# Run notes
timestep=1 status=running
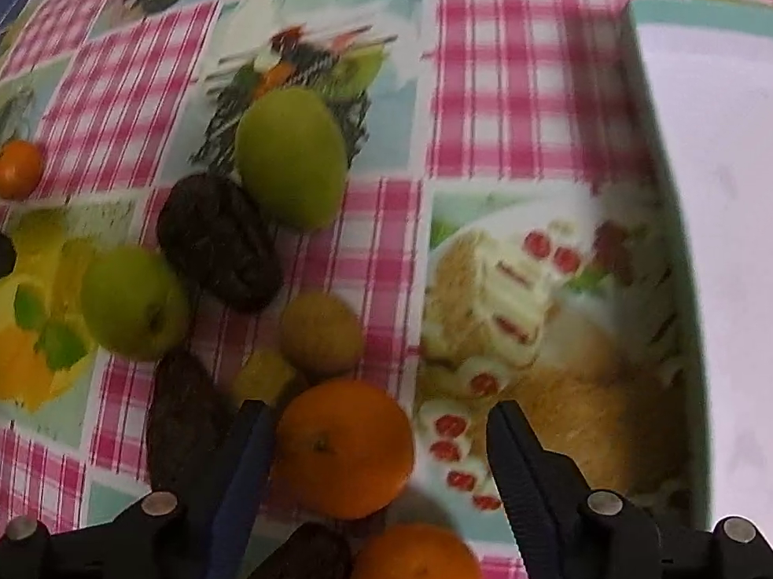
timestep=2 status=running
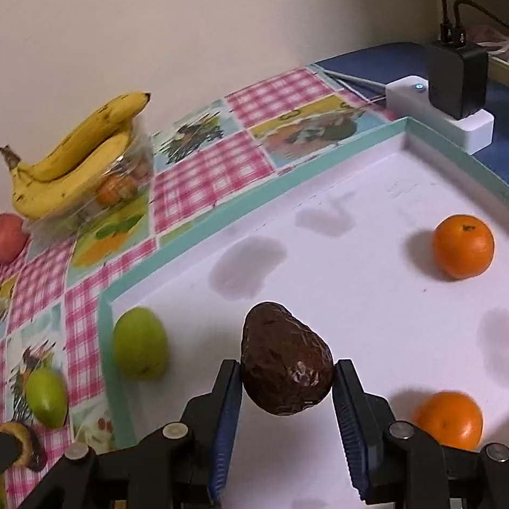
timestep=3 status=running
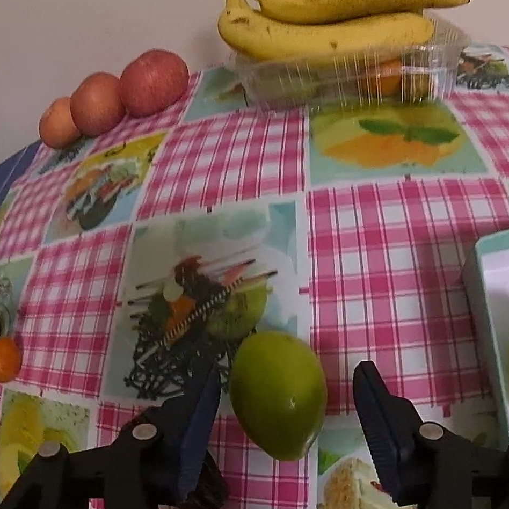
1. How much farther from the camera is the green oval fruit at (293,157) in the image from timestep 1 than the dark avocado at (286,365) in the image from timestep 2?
4.2cm
